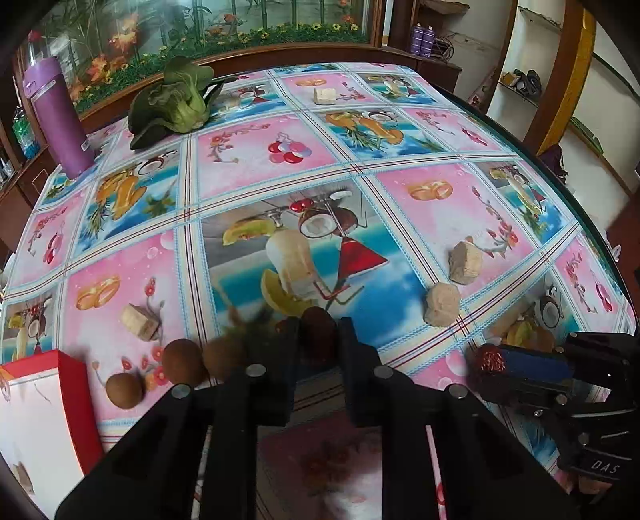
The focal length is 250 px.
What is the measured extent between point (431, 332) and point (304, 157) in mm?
180

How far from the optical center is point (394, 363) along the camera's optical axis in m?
0.120

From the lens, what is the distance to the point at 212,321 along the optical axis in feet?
0.424

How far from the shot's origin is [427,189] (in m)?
0.197

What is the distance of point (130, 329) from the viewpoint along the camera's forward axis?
0.104m

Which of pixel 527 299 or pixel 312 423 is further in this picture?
pixel 527 299

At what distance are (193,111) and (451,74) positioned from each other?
161.1 centimetres

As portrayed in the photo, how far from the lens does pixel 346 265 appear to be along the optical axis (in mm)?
152

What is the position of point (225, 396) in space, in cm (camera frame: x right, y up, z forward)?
(-2.9, -4.1, 6.5)

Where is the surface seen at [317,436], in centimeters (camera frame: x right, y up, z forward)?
(0.0, -8.4, 9.8)

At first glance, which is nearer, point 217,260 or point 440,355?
point 440,355

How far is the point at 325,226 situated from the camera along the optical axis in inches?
6.61

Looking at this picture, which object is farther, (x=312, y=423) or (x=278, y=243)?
(x=278, y=243)

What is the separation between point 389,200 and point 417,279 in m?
0.071

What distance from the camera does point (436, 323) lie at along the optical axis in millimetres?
127

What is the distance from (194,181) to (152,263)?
0.088 meters

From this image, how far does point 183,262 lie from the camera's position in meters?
0.148

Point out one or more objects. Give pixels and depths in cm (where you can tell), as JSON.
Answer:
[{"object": "tall purple bottle", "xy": [58, 116]}, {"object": "green leafy vegetable", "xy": [176, 102], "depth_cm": 20.3}, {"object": "table", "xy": [360, 160], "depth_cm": 21.3}, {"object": "dark red date", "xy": [318, 334], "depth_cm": 11.4}, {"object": "pale chunk", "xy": [140, 322], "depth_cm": 10.7}]
